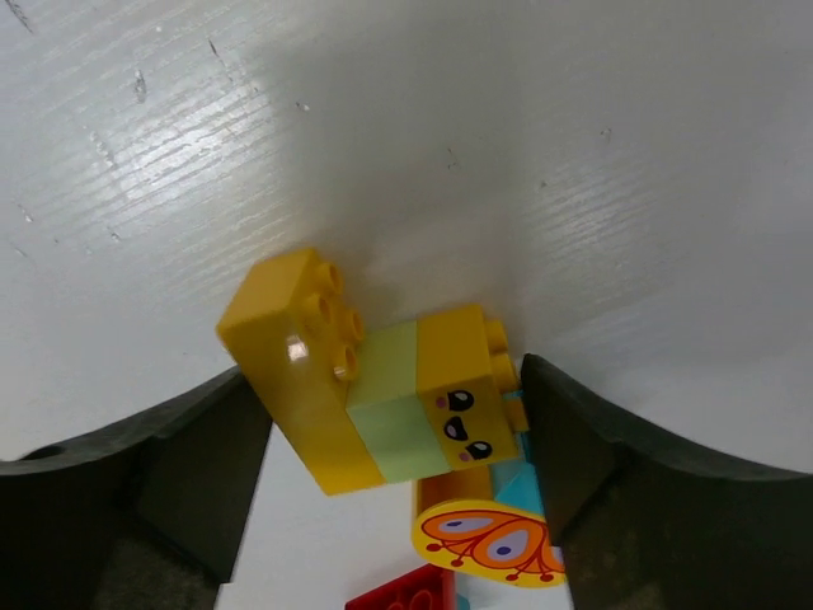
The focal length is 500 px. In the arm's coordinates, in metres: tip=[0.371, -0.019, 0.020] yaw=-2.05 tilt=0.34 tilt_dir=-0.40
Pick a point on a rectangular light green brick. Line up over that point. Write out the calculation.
Rectangular light green brick: at (385, 409)
Going straight down, the gripper lands at: (398, 365)
Offset right in the picture ≈ -0.001 m
Offset up in the picture ≈ 0.008 m, after correcting for the viewing angle (in raw pixels, the point is below the landing spot)
Picture right, in the arm's axes = (cos(yaw), sin(yaw)) = (cos(-2.05), sin(-2.05)) = (-0.461, -0.887)
Picture up, in the arm's axes = (-sin(yaw), cos(yaw)) = (0.887, -0.461)
Move = offset right × picture right + offset up × picture up = -0.001 × (-0.461, -0.887) + 0.008 × (0.887, -0.461) = (0.008, -0.003) m
Goal = tip + move = (0.371, -0.019) + (0.008, -0.003) = (0.379, -0.022) m
Length of the move = √(0.008² + (-0.003)²) = 0.009 m
Lined up before moving (within 0.02 m)? 0.009 < 0.02, so yes
